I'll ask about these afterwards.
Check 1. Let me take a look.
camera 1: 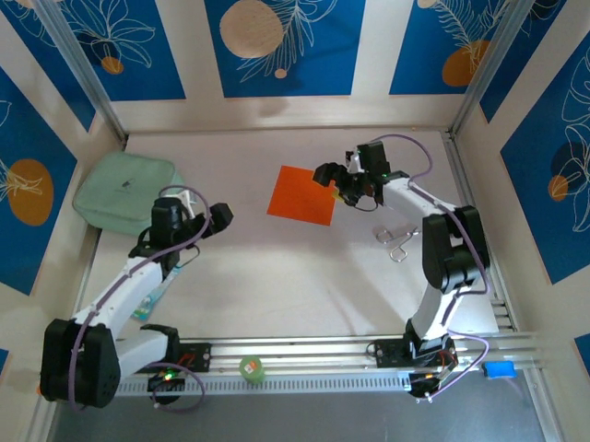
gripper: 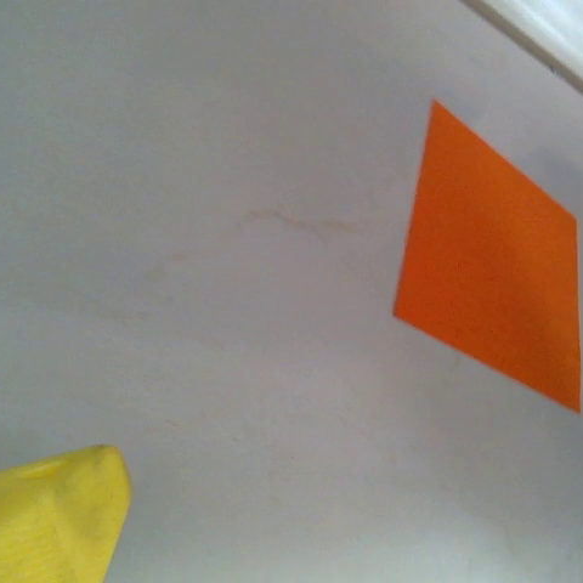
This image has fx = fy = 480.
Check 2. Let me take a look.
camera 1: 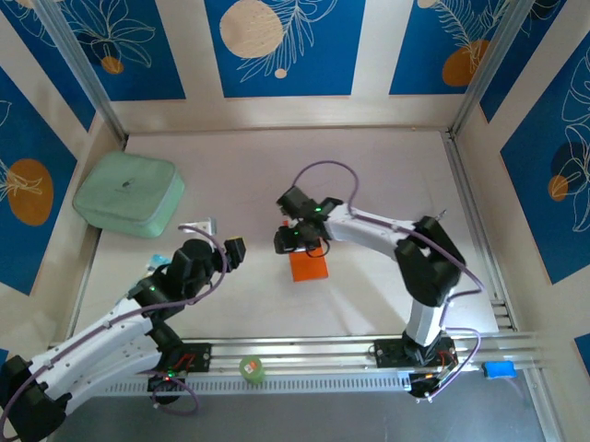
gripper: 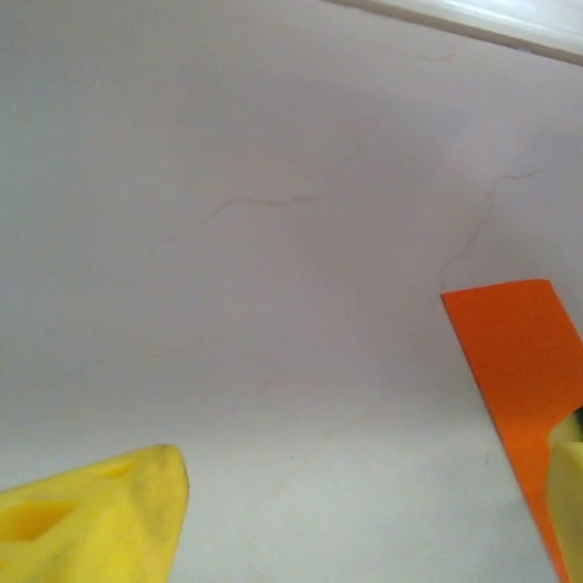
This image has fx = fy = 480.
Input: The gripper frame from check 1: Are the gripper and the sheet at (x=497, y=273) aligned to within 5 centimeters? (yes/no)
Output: No
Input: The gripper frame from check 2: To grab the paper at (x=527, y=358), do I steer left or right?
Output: Right
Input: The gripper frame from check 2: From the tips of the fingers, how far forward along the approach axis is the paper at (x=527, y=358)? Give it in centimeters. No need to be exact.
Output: 21 centimeters
